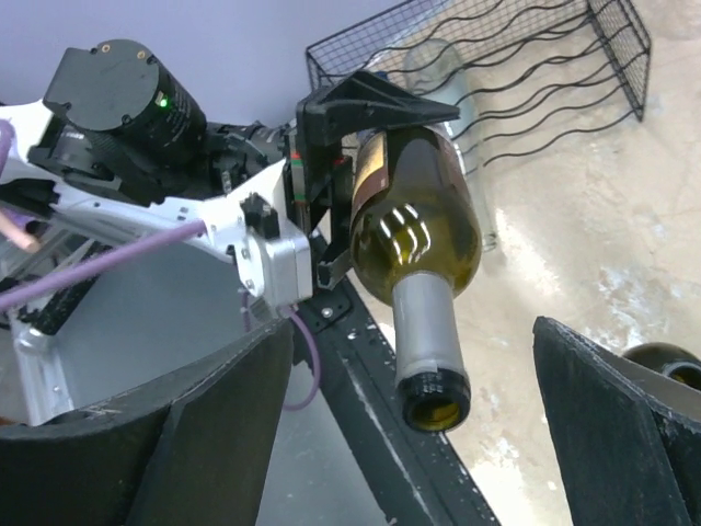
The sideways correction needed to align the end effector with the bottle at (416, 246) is 0.3 centimeters right.
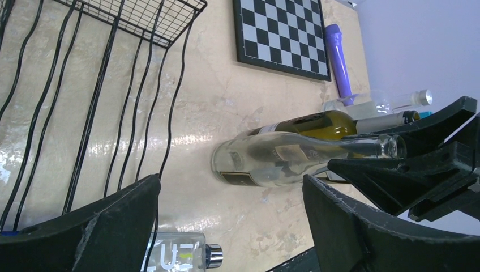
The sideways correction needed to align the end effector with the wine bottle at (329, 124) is 13.1 centimeters right.
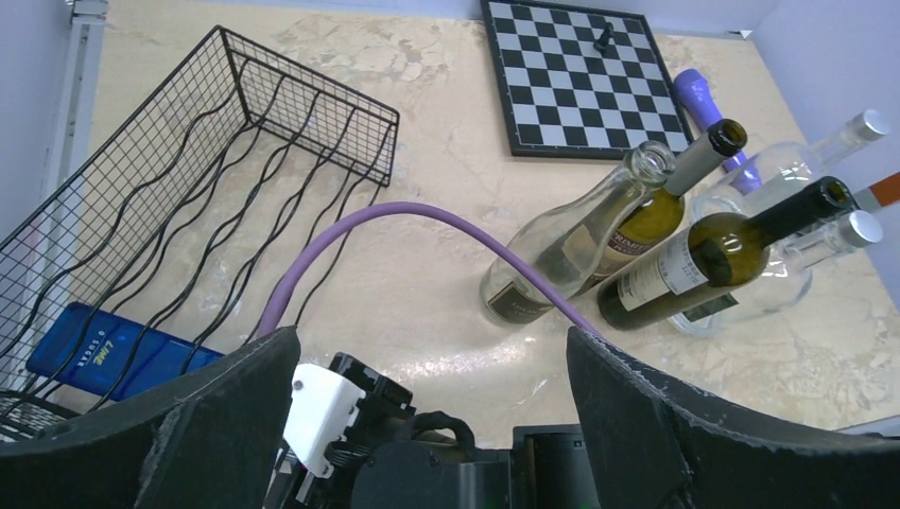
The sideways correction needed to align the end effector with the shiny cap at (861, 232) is 36.8 centimeters right.
